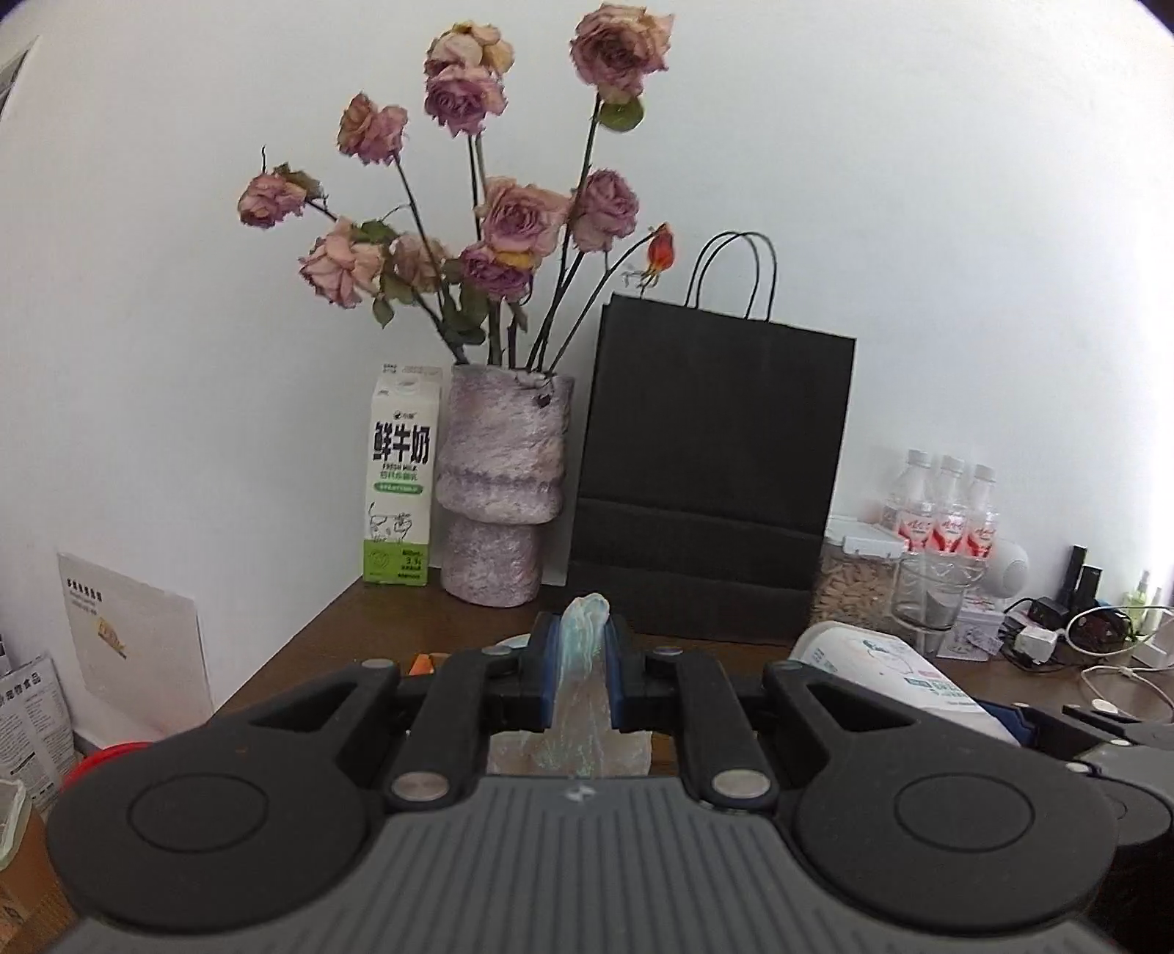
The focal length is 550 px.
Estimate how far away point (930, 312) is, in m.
0.58
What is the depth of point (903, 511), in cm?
58.5
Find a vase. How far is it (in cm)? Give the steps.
Location: (503, 455)
Edge pixels: (436, 481), (561, 492)
Apparent size = √((561 - 436)² + (492 - 481)²) = 125 px
Real size ≈ 12.7 cm
Depth = focal length × real size / apparent size = 550 × 12.7 / 125 = 55.9 cm
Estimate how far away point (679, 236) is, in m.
0.58
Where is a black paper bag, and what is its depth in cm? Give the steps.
Location: (715, 419)
Edge pixels: (680, 635), (731, 318)
Apparent size = √((731 - 680)² + (635 - 318)²) = 321 px
Real size ≈ 32.3 cm
Depth = focal length × real size / apparent size = 550 × 32.3 / 321 = 55.3 cm
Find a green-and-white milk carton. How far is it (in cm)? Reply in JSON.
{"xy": [405, 405], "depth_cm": 53.4}
